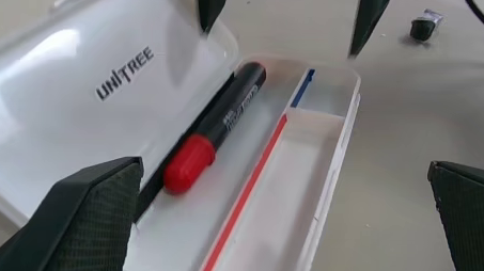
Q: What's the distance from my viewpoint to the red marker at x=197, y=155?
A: approx. 9.3 inches
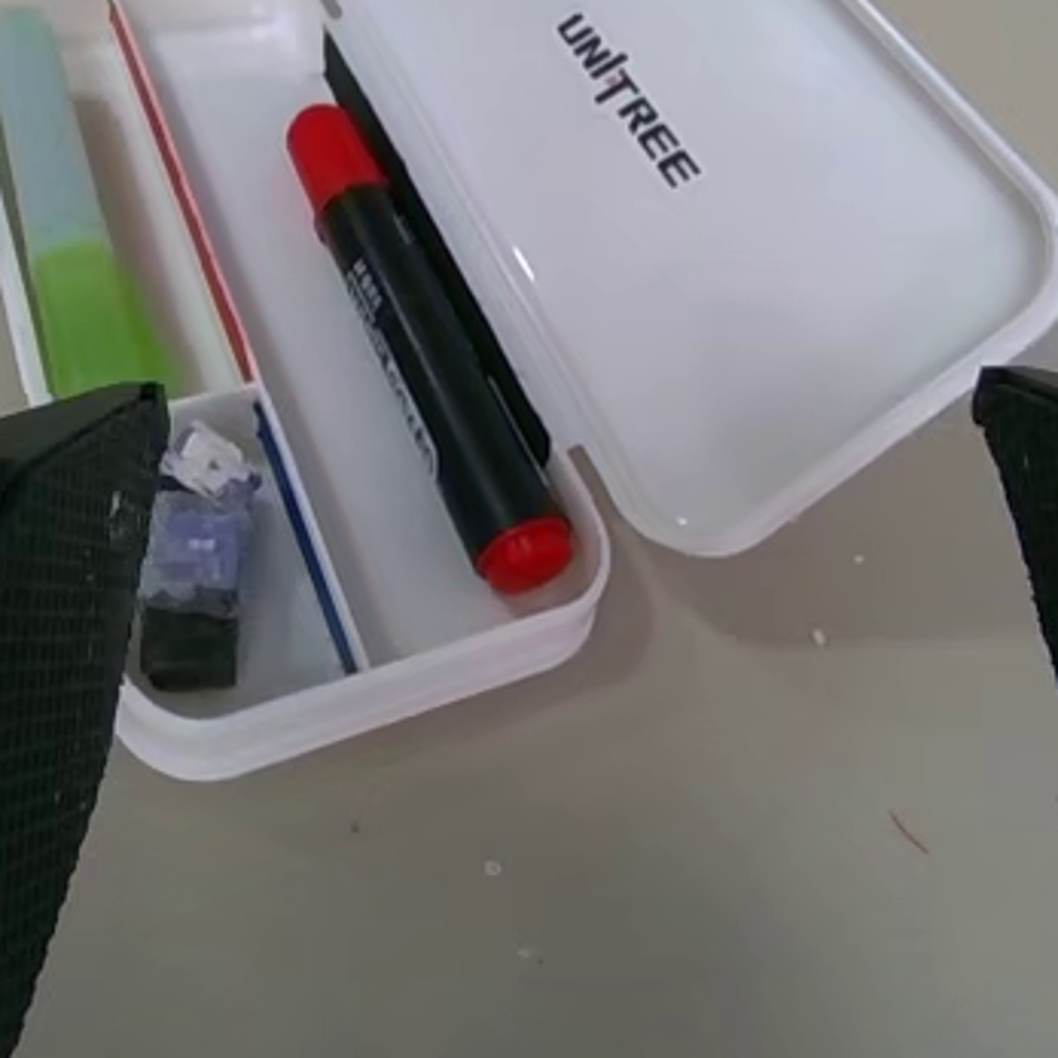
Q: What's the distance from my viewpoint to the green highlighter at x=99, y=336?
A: approx. 8.4 inches
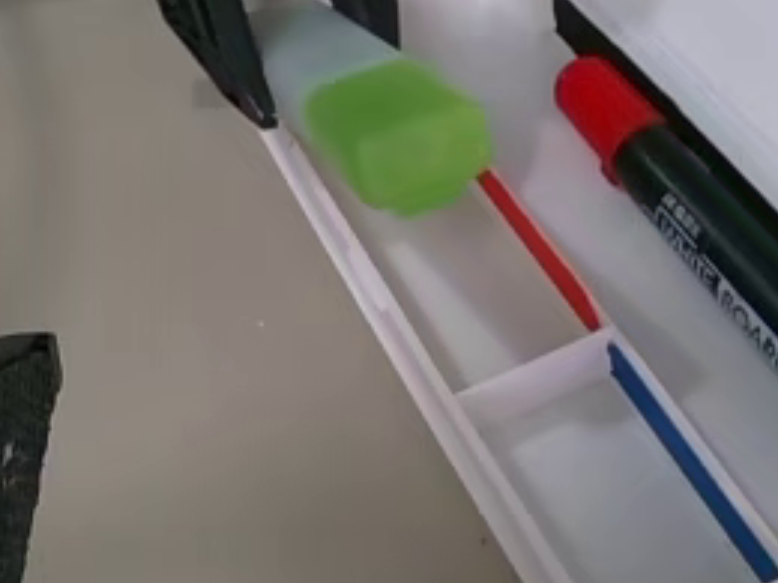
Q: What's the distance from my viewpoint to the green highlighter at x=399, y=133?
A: approx. 9.3 inches
